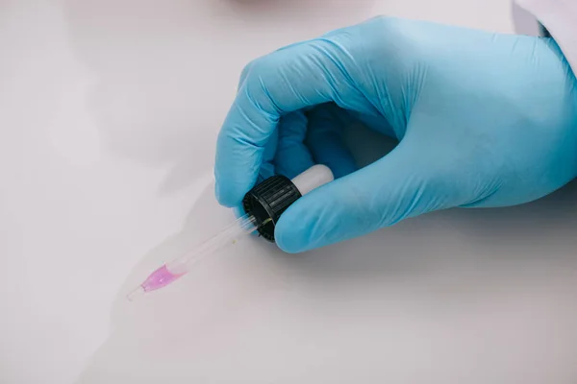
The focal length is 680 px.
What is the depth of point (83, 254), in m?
0.275
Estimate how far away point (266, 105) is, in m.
0.265
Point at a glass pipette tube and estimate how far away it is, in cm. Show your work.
Location: (196, 255)
Edges: (128, 298), (266, 221)
Span in the image = sqrt((266 - 128)^2 + (298 - 221)^2) = 158 px
Physical span ≈ 6.1 cm
Depth = focal length * physical span / span in the image = 680 * 6.1 / 158 = 26.3 cm
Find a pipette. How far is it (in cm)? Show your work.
Location: (252, 222)
Edges: (129, 299), (325, 166)
Span in the image = sqrt((325 - 129)^2 + (299 - 166)^2) = 237 px
Physical span ≈ 9.1 cm
Depth = focal length * physical span / span in the image = 680 * 9.1 / 237 = 26.1 cm
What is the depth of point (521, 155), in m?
0.252
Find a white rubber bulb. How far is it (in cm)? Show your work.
Location: (313, 179)
Edges: (295, 185), (331, 171)
Span in the image = sqrt((331 - 295)^2 + (185 - 171)^2) = 39 px
Physical span ≈ 1.5 cm
Depth = focal length * physical span / span in the image = 680 * 1.5 / 39 = 26.2 cm
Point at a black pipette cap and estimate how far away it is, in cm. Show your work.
Location: (270, 203)
Edges: (257, 229), (285, 177)
Span in the image = sqrt((285 - 257)^2 + (229 - 177)^2) = 59 px
Physical span ≈ 2.3 cm
Depth = focal length * physical span / span in the image = 680 * 2.3 / 59 = 26.5 cm
